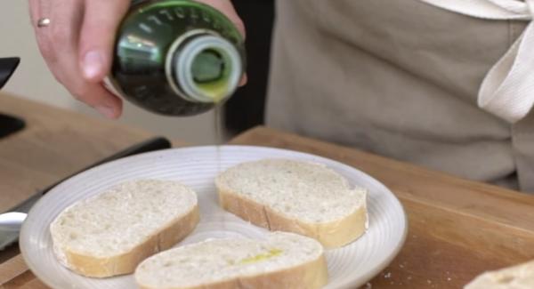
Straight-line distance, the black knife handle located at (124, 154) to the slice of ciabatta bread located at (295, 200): 16.8 centimetres.
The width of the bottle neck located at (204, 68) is 4.0 centimetres.
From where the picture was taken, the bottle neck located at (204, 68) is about 78.3 centimetres away.
